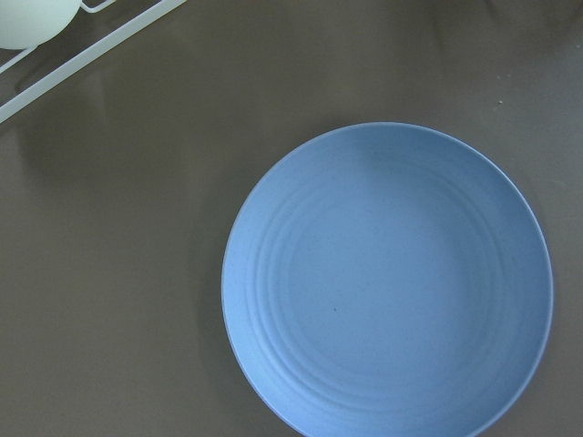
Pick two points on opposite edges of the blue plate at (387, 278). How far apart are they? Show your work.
Physical span ≈ 23.3 cm
Opposite edges: (222, 279), (551, 279)
Apparent span = 551 − 222 = 329 px
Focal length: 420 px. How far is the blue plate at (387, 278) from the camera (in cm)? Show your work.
Distance from the camera = focal length × physical span / apparent span = 420 × 23.3 / 329 = 29.7 cm
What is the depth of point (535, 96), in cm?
32.8
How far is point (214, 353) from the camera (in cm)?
31.4
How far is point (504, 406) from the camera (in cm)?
29.0
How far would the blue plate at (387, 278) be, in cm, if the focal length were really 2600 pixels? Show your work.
Distance from the camera = focal length × physical span / apparent span = 2600 × 23.3 / 329 = 184.1 cm
